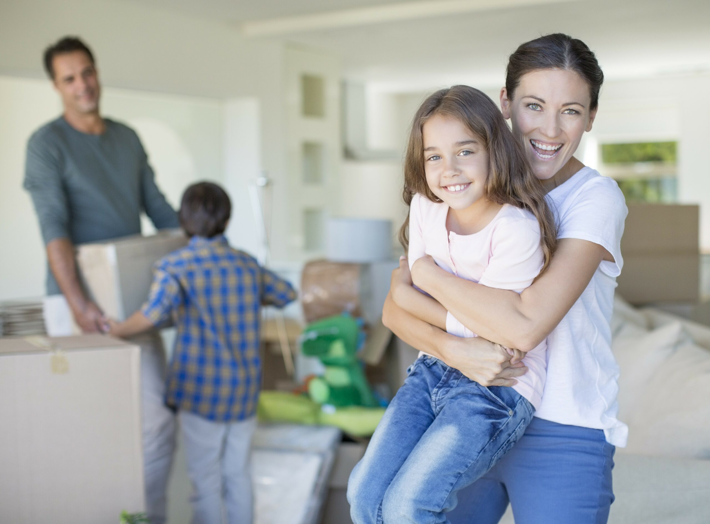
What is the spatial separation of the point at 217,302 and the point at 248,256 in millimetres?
194

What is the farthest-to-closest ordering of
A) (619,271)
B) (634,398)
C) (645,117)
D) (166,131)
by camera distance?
(645,117) → (166,131) → (634,398) → (619,271)

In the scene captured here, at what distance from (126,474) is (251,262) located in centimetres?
94

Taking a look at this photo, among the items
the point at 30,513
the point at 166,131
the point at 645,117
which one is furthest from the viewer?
the point at 645,117

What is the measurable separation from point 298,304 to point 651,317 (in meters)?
2.00

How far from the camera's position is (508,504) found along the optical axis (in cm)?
138

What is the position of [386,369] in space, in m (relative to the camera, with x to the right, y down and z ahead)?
(0.14, 0.47, 3.03)

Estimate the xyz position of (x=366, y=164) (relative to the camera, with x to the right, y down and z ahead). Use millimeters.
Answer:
(150, -1250, 8797)

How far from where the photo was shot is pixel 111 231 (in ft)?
7.51

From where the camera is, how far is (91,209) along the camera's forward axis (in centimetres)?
224

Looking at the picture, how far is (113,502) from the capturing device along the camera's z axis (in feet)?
4.85

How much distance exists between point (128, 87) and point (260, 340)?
3.18 metres

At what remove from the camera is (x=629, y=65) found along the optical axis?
7.76 m

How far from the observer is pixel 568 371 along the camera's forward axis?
1012mm

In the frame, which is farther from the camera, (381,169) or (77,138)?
(381,169)

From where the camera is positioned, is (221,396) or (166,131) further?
(166,131)

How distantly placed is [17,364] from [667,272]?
3024 millimetres

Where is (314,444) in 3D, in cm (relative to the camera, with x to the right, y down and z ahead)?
(-15, 66, 251)

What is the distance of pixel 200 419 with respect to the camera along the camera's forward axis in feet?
7.37

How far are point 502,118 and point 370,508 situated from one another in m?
0.60

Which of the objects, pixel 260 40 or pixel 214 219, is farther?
pixel 260 40

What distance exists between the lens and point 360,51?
6.74 metres

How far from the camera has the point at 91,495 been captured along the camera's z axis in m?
1.46
